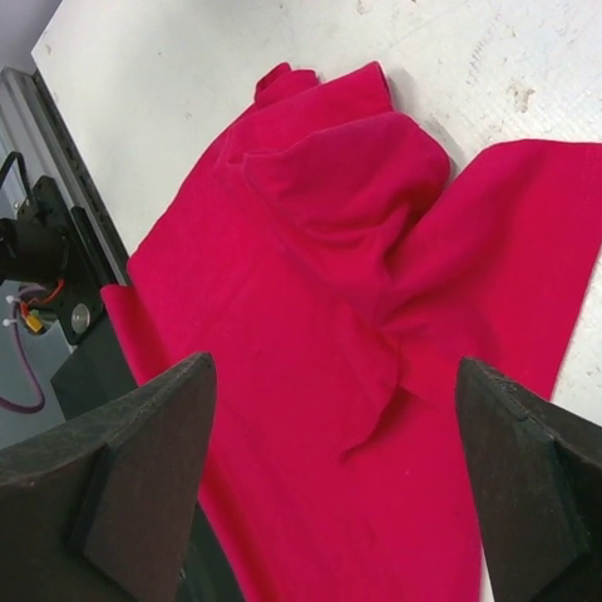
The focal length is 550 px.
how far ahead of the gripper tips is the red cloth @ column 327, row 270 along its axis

13.9cm or so.

